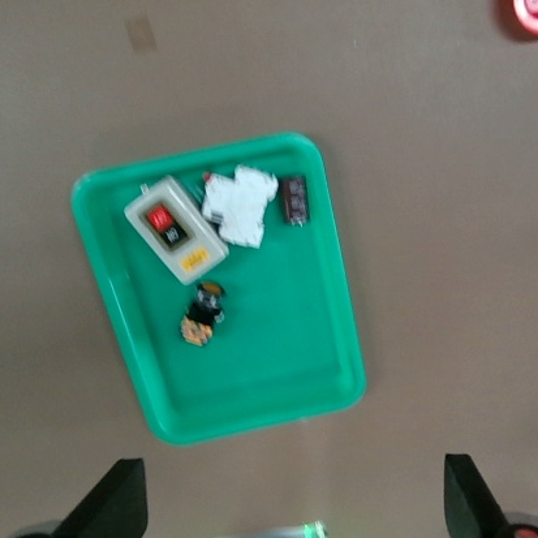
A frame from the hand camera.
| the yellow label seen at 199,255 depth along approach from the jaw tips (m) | 0.362 |
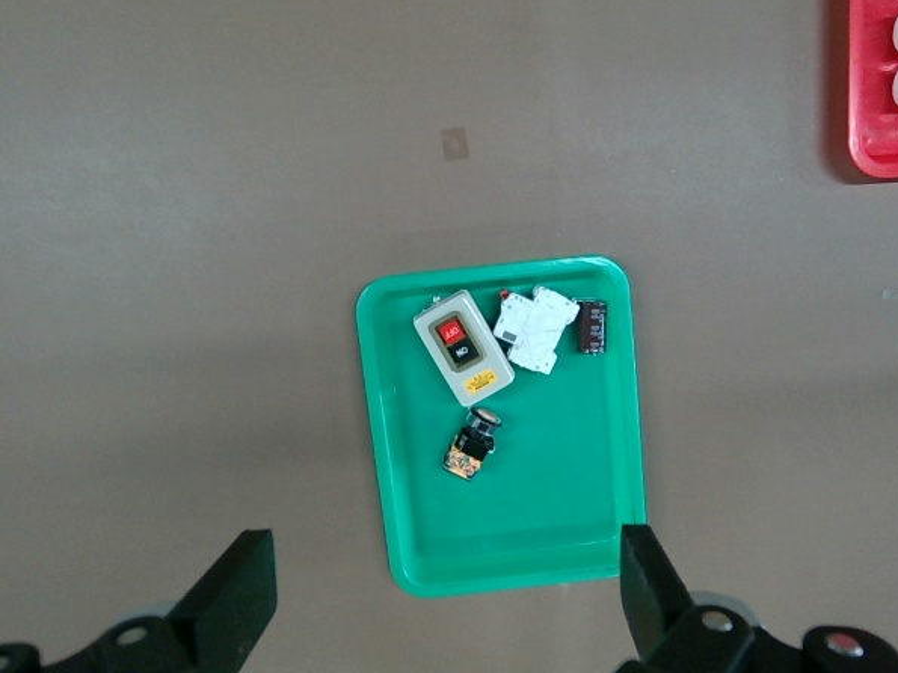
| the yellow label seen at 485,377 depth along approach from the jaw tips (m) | 0.381 |
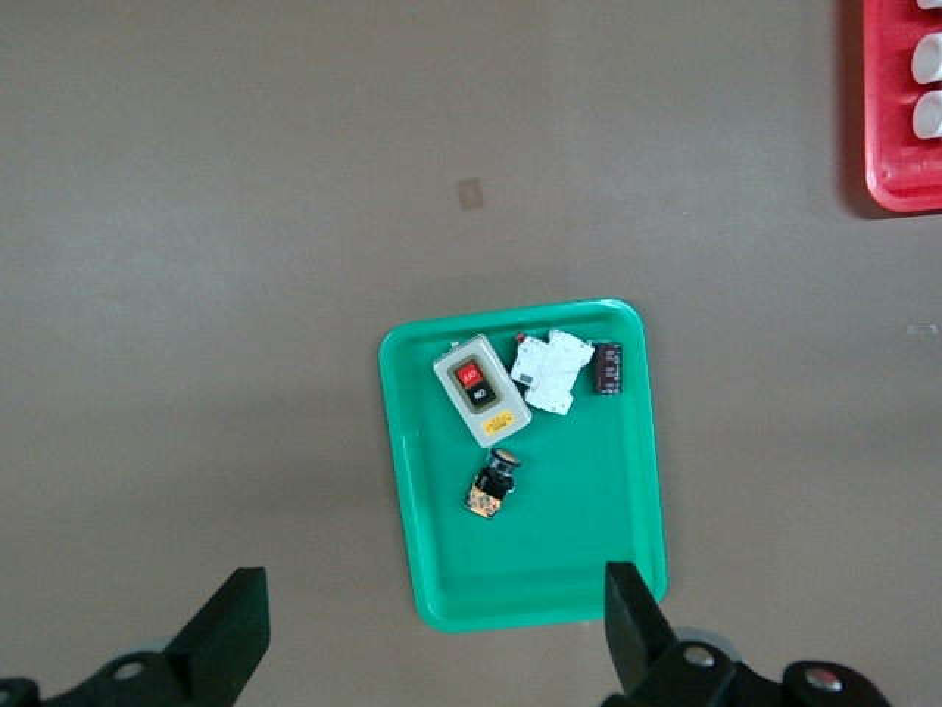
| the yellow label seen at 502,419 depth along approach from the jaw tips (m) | 0.384 |
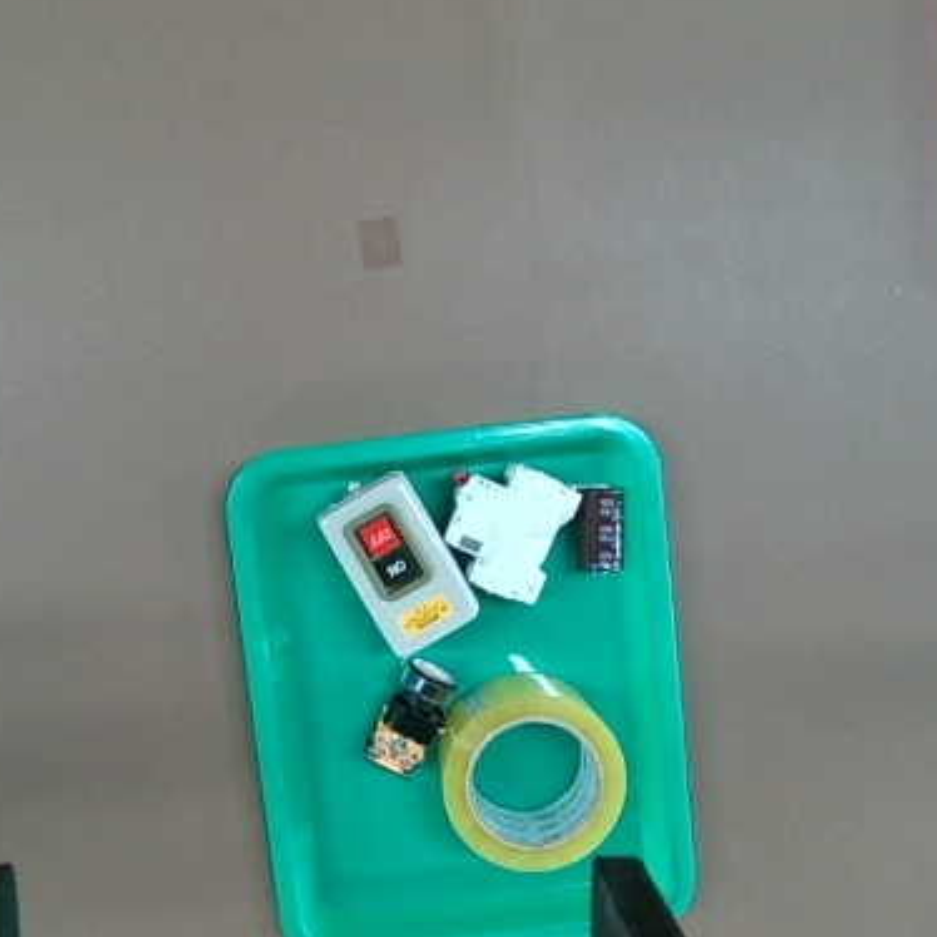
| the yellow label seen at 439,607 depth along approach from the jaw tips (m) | 0.405 |
